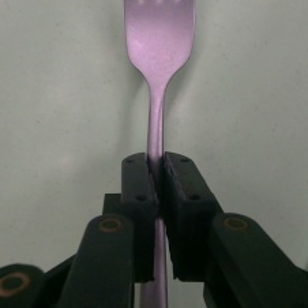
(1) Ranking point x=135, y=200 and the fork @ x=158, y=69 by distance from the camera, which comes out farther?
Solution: the fork @ x=158, y=69
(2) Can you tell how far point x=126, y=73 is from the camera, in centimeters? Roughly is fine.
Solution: 12cm
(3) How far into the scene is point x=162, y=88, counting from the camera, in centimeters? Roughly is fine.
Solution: 10cm
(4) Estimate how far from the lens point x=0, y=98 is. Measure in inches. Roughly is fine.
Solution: 4in
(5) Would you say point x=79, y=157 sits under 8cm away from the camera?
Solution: no
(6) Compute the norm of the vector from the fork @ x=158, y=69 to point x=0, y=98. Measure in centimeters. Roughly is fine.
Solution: 6cm
